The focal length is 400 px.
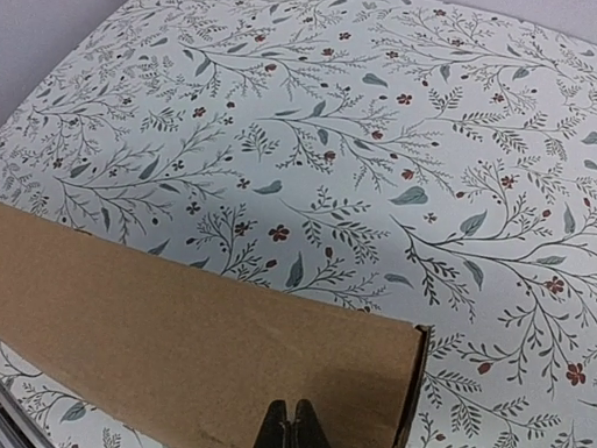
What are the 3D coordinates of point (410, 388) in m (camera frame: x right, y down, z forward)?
(0.033, 0.048, 0.107)

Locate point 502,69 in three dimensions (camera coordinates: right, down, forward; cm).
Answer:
(24.4, -18.1, 40.6)

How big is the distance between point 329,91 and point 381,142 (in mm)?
95

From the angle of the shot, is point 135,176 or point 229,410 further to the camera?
point 135,176

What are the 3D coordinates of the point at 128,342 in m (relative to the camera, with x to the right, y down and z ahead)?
(-0.059, 0.042, 0.127)

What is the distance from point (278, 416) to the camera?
0.085 meters

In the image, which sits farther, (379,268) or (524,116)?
(524,116)

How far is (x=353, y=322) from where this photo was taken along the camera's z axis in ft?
0.394

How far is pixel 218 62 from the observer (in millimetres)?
492

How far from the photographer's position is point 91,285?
0.141 meters

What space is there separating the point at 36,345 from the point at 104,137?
1.290 feet

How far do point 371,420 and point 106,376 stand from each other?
3.52 inches

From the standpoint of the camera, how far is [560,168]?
1.086ft

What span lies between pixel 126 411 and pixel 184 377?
0.025 m

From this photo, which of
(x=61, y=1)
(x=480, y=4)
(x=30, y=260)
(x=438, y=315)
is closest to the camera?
(x=30, y=260)

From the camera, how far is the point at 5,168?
18.90 inches

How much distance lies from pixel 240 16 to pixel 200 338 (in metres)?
0.552

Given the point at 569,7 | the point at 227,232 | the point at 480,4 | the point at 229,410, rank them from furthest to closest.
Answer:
1. the point at 480,4
2. the point at 569,7
3. the point at 227,232
4. the point at 229,410

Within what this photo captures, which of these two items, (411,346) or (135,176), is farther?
(135,176)

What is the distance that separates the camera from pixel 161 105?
46.8 cm

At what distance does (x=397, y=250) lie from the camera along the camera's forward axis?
32.2 centimetres

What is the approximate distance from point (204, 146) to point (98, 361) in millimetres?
324

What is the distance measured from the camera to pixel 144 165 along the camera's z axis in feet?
1.377
